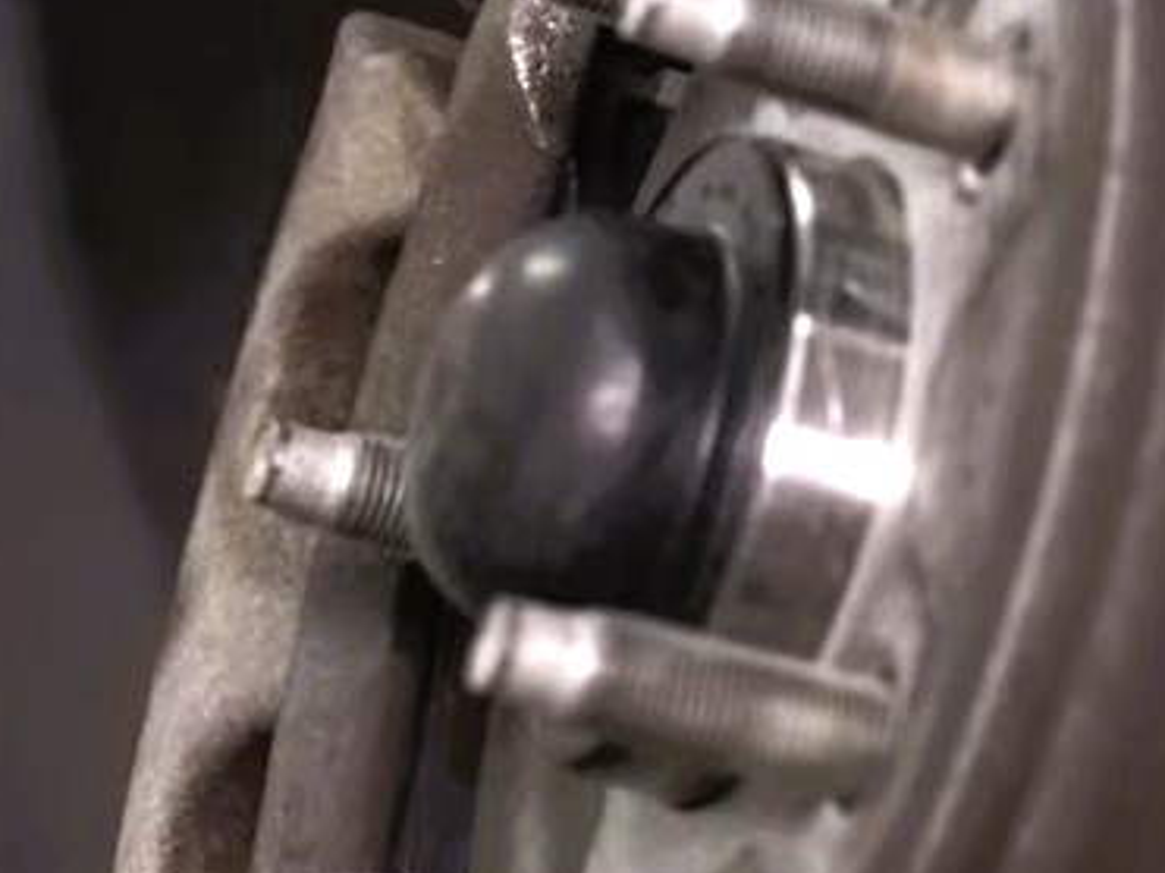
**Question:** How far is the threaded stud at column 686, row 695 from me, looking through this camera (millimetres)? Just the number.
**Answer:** 432

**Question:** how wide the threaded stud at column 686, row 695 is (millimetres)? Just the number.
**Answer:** 11

